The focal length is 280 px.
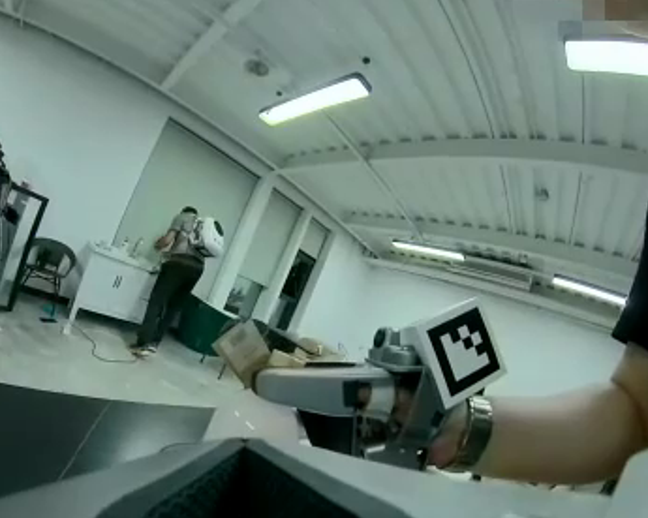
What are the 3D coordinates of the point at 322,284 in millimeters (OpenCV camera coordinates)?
(-23, 421, 4797)

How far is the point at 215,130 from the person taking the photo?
132.03 inches

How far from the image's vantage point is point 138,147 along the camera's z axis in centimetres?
266.4

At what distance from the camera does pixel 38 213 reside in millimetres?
1508

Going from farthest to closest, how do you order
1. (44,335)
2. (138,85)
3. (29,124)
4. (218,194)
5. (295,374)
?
(218,194) > (138,85) > (29,124) > (44,335) > (295,374)

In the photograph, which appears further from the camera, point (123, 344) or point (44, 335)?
point (123, 344)

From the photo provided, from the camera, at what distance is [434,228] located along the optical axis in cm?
416.1

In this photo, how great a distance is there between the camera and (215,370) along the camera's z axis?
2.618 m

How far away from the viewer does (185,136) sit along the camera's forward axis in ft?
10.214

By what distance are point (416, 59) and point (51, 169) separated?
3333 millimetres

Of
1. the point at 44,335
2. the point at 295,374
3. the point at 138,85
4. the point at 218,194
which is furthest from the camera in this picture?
the point at 218,194

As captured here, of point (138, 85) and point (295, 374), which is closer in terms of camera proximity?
point (295, 374)

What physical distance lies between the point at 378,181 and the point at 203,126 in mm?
2214

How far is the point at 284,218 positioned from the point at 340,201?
95.7cm

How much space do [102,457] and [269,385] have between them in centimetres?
21.8

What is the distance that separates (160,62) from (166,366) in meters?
3.146

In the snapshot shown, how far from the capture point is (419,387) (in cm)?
18.1

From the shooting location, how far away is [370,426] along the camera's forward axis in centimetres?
22.2

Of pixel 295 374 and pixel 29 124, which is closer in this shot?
pixel 295 374

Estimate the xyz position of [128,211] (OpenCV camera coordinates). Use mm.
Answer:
(-2151, -616, 2701)

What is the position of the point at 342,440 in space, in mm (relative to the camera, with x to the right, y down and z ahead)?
(25, 163, 233)

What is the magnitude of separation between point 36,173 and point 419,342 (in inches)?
133.70

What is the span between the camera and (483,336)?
0.199 m
